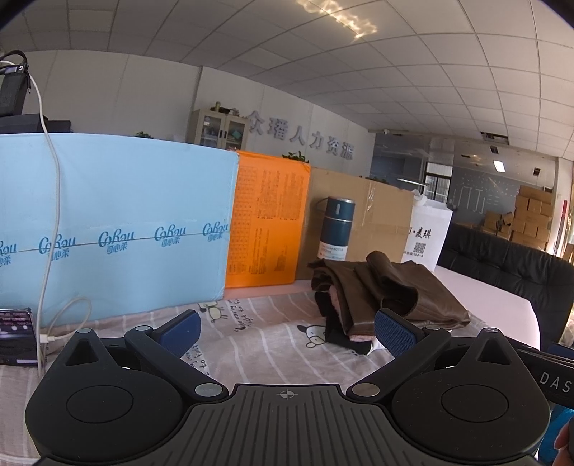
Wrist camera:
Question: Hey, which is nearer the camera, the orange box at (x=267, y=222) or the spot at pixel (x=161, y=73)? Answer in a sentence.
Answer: It's the orange box at (x=267, y=222).

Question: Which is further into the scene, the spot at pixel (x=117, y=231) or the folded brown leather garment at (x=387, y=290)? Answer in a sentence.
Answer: The folded brown leather garment at (x=387, y=290) lies farther out.

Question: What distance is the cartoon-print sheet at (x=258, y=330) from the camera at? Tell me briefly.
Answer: 14.2 inches, roughly.

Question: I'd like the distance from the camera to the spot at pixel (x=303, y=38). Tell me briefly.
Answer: Estimated at 90.6 inches.

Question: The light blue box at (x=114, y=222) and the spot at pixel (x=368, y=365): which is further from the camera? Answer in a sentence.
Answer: The spot at pixel (x=368, y=365) is deeper.

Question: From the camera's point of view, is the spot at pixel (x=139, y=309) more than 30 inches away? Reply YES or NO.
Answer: NO.

